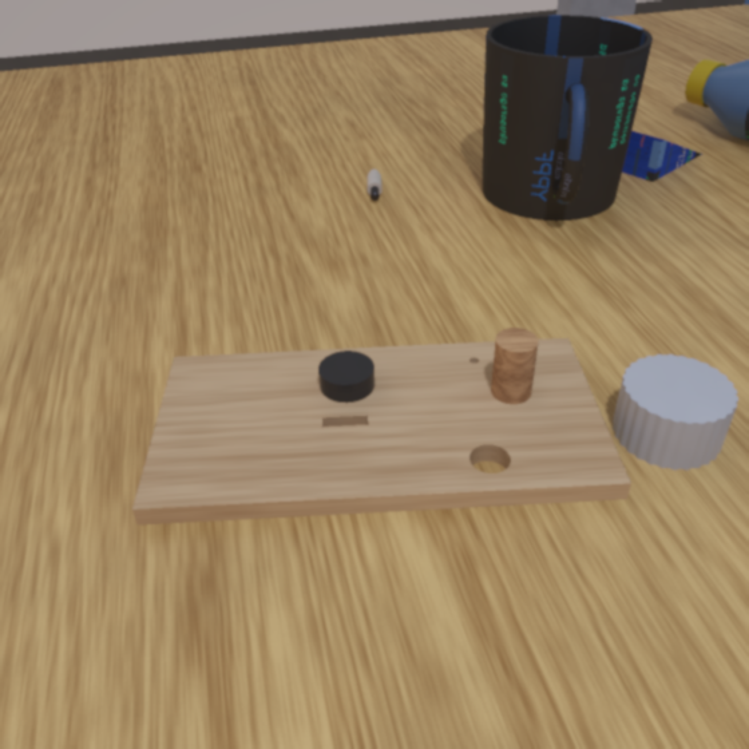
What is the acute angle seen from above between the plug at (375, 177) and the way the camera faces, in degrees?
0 degrees
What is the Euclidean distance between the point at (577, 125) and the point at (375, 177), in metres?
0.138 m
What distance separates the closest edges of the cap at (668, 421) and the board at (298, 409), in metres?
0.005 m
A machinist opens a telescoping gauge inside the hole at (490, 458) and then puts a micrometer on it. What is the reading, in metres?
0.015 m
